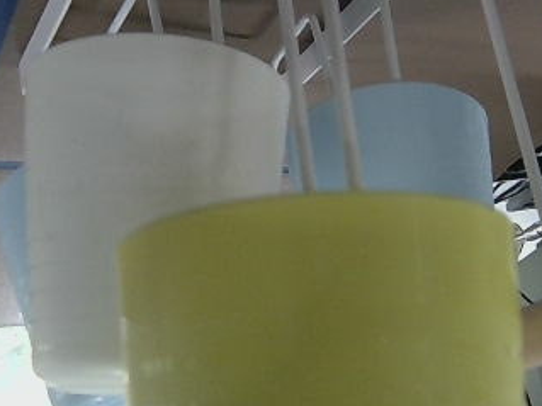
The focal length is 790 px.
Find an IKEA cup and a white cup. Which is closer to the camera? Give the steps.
IKEA cup: pixel (327, 405), depth ≈ 10.4 cm
White cup: pixel (150, 126), depth ≈ 18.5 cm
Comparison: 10.4 < 18.5
Answer: IKEA cup
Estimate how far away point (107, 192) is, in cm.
18.2
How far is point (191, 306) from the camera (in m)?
0.111
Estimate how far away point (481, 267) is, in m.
0.118
